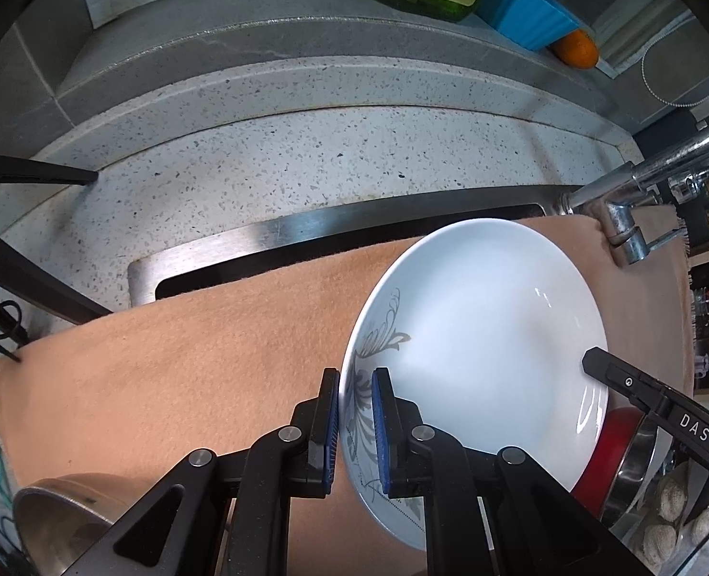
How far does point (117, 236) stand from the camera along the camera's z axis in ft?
0.52

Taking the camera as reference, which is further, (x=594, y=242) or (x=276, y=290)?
(x=594, y=242)

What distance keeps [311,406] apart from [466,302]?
0.10m

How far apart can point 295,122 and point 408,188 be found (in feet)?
0.34

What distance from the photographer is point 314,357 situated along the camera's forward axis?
138mm

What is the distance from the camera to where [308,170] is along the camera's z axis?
0.20m

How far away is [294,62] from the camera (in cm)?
16.0

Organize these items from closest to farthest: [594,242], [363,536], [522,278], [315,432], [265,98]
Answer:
[315,432]
[363,536]
[522,278]
[265,98]
[594,242]

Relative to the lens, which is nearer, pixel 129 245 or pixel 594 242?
pixel 129 245

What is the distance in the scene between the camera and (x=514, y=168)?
9.73 inches

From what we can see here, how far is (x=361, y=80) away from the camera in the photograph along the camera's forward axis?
0.19 m

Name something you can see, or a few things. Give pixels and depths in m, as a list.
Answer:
- tan cloth (171, 366): 0.122 m

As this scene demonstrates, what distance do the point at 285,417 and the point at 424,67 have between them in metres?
0.27

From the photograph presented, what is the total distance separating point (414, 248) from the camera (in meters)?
0.13

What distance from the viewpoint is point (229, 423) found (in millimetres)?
122

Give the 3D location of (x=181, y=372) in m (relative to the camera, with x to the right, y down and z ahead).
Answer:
(-0.085, 0.041, 0.122)

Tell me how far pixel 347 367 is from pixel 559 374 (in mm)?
153

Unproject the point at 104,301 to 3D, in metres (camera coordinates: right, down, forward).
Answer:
(-0.172, 0.007, 0.148)
